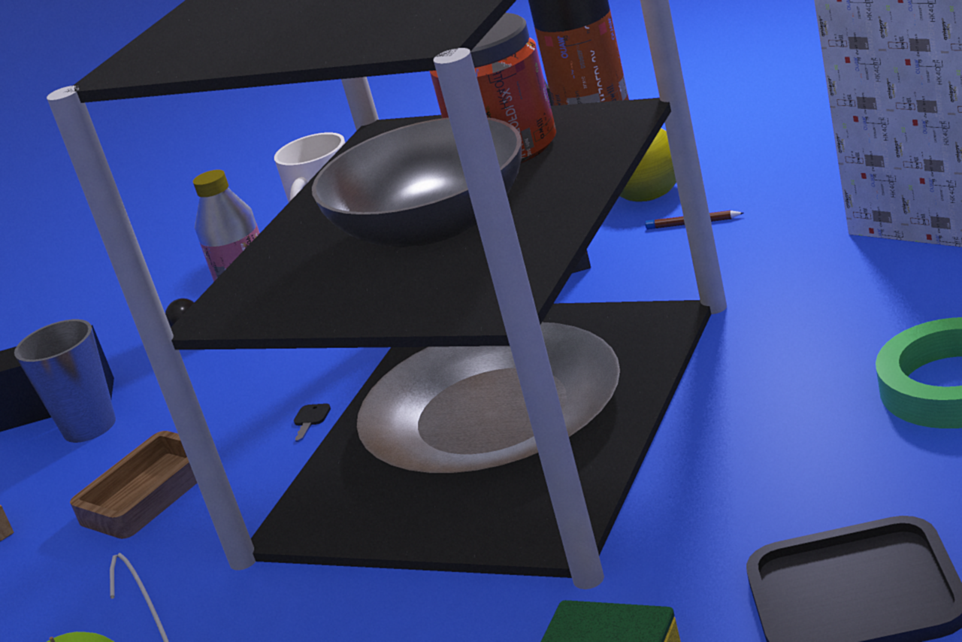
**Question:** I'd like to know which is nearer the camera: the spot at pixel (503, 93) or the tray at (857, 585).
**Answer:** the tray at (857, 585)

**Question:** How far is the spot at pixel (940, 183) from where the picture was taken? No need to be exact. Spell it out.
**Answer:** one hundred thirty-two centimetres

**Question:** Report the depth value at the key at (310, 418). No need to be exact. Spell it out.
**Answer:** one hundred thirty-five centimetres

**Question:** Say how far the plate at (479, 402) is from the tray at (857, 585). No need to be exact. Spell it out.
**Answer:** thirty-eight centimetres

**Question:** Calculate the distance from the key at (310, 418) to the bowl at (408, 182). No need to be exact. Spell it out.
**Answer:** twenty-five centimetres

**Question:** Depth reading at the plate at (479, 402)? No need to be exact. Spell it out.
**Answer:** one hundred twenty-nine centimetres

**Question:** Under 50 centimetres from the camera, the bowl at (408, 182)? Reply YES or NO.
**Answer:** NO

